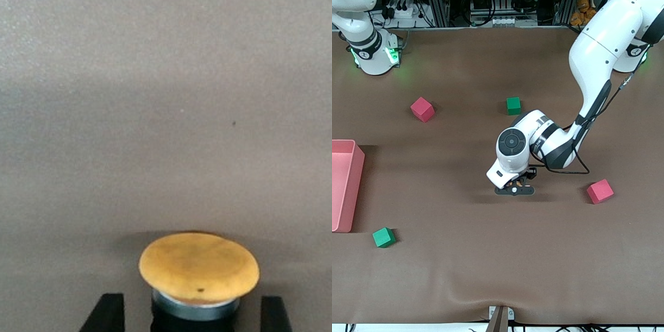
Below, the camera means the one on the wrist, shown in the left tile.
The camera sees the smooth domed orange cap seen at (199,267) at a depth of 15 cm.
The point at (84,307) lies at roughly 18 cm from the camera.
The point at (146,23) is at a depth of 16 cm.
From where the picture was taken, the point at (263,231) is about 16 cm away.
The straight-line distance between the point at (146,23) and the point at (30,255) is 10 cm.
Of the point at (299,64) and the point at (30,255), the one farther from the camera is the point at (30,255).
